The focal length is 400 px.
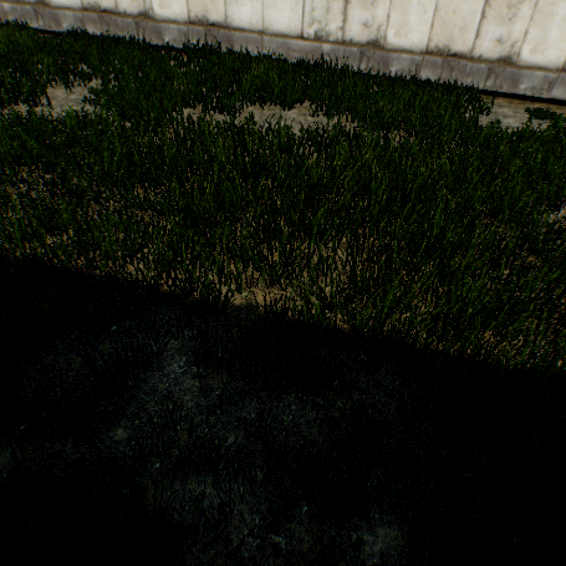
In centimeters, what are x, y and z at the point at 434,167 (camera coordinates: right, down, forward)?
(228, -173, 578)

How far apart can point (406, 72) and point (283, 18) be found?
3.97m

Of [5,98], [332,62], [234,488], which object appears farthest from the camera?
[332,62]

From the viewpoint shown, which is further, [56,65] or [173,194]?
[56,65]

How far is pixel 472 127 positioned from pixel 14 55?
11.4 meters

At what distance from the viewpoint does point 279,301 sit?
3.59 meters

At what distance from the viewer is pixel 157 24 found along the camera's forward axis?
13.0 metres

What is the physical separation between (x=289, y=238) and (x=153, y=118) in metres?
4.04

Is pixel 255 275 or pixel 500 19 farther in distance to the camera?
pixel 500 19

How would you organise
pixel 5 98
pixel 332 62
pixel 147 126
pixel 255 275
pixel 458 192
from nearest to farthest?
pixel 255 275
pixel 458 192
pixel 147 126
pixel 5 98
pixel 332 62

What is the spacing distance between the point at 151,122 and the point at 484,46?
9372 millimetres

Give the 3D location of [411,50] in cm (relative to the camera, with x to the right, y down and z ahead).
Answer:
(373, -671, 1124)

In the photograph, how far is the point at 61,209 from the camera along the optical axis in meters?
4.76

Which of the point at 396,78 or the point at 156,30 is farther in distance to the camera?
the point at 156,30

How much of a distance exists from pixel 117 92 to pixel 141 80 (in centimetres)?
111

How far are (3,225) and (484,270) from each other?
4.91 meters

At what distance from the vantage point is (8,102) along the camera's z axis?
26.6 ft

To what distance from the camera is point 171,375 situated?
10.7ft

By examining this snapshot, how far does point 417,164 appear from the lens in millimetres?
5889

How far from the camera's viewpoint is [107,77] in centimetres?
977

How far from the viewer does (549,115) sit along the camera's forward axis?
982 centimetres

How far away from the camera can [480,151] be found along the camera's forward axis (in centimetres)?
683

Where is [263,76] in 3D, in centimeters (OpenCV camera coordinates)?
(-44, -500, 974)
